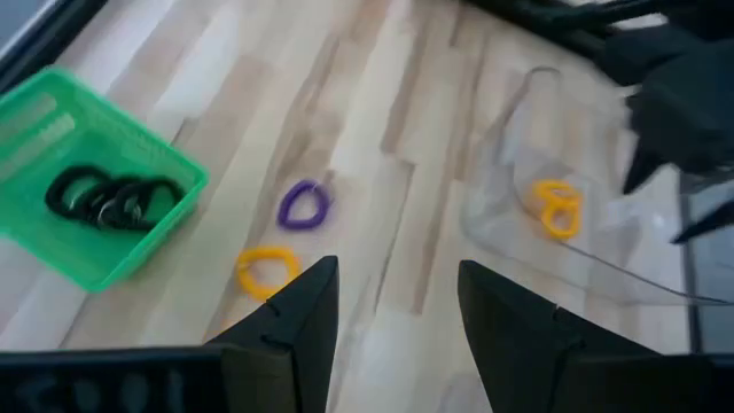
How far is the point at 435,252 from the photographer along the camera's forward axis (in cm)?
37.7

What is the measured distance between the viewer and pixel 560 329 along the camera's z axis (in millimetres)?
66

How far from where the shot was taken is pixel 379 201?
1.252 ft

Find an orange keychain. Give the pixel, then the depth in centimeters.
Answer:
(266,271), 33.1 centimeters

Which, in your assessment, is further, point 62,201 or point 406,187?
point 406,187

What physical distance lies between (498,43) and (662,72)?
343 millimetres

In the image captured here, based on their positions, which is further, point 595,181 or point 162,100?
point 595,181

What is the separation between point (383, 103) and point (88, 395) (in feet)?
1.37

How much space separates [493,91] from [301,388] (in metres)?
0.48

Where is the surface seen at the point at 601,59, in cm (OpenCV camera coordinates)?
(16.1, -10.5, 25.5)

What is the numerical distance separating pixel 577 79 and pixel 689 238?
356 mm

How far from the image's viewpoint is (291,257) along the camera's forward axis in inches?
13.29

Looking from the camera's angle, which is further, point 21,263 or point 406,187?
point 406,187

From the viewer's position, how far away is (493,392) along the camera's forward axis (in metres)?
0.08

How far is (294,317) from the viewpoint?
6.9 centimetres

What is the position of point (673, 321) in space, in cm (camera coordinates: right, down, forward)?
(35.0, 12.9, 42.3)

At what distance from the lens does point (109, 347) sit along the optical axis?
11.11 inches

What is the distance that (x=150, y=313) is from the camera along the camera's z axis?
29.6 centimetres
